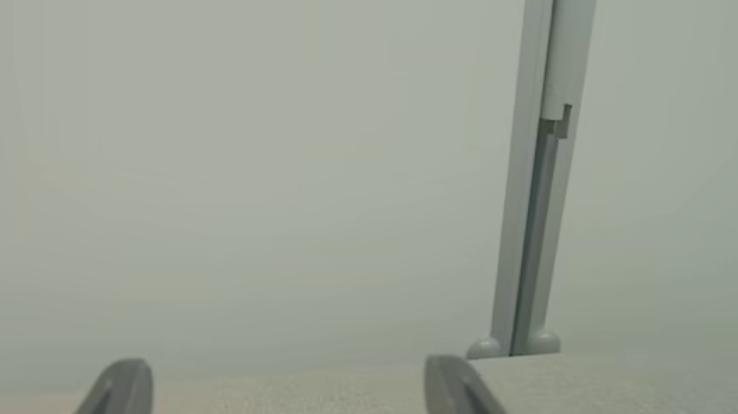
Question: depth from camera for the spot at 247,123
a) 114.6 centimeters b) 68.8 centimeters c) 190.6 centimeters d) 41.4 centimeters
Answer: b)

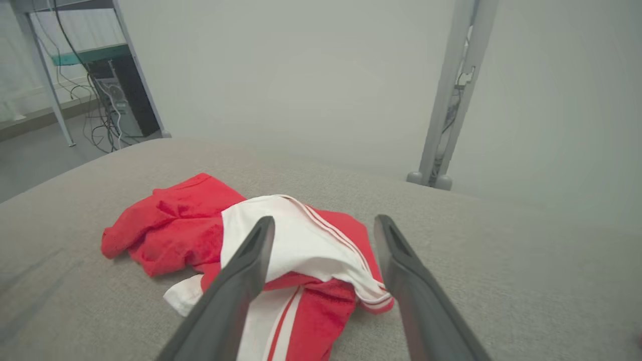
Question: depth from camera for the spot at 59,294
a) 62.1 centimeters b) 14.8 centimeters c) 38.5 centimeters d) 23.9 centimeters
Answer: d)

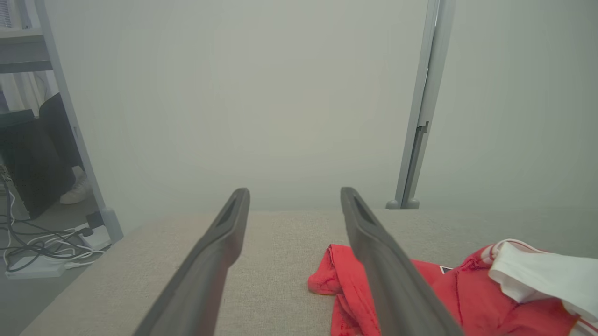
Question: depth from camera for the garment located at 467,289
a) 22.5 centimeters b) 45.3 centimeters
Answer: a)

